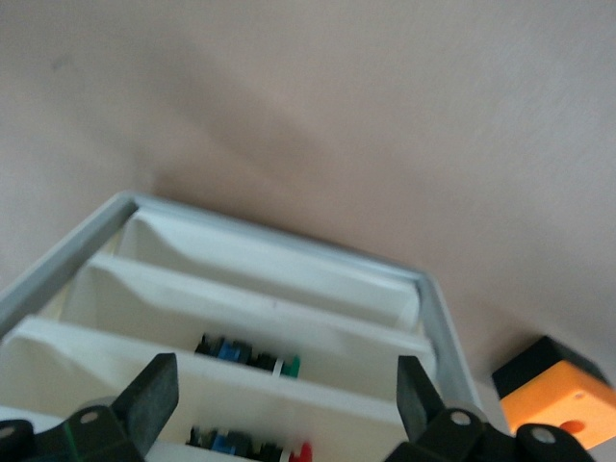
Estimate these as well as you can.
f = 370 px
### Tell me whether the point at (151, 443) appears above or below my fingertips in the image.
below

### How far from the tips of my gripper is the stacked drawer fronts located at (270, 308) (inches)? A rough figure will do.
4

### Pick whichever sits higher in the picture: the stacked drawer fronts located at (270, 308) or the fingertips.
the stacked drawer fronts located at (270, 308)

